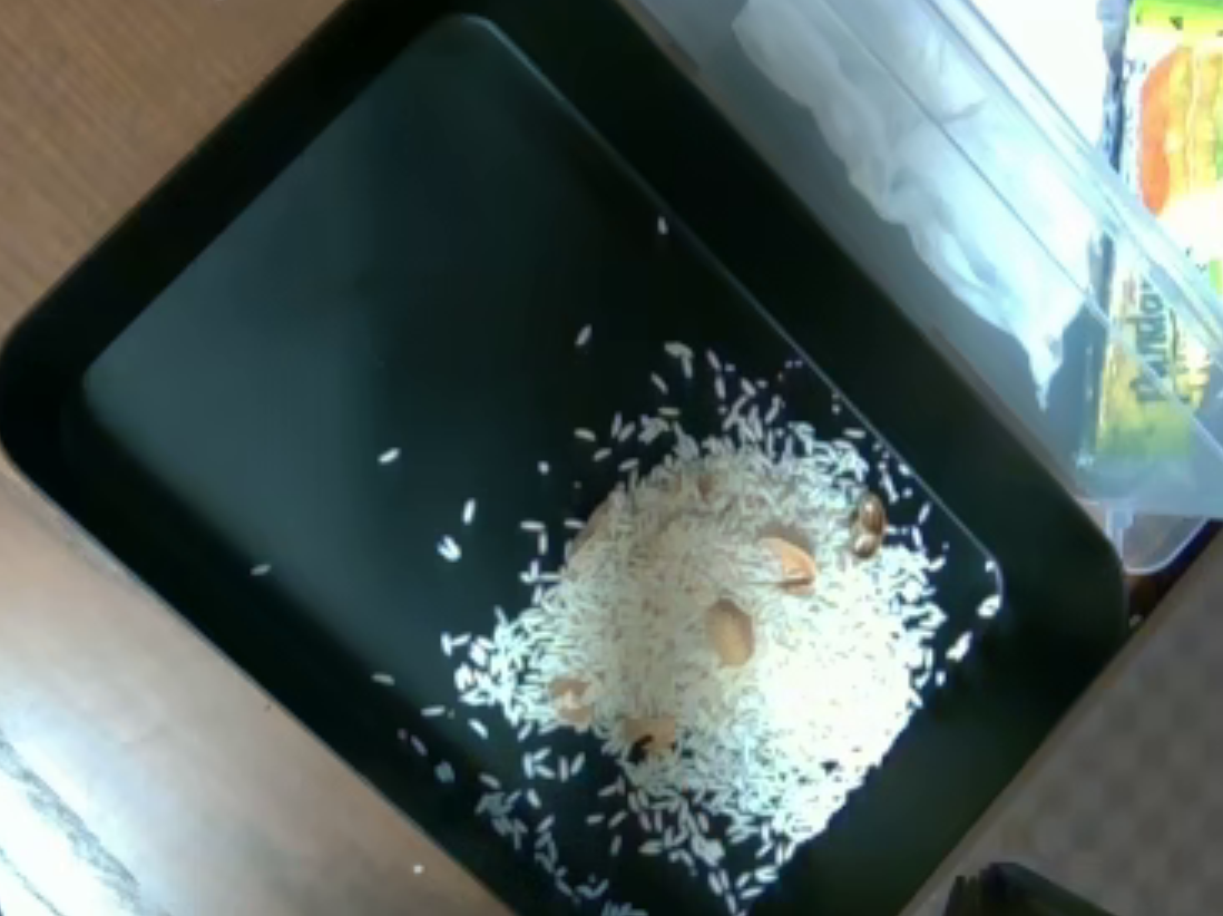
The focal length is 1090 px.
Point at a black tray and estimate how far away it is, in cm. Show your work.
Location: (322, 312)
Opposite edges: (219, 134), (940, 855)
Apparent size = √((940 − 219)² + (855 − 134)²) = 1020 px
True size ≈ 28.1 cm
Depth = focal length × true size / apparent size = 1090 × 28.1 / 1020 = 30.0 cm
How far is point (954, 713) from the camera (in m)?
0.34
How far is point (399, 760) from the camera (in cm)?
30.7
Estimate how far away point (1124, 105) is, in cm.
31.1
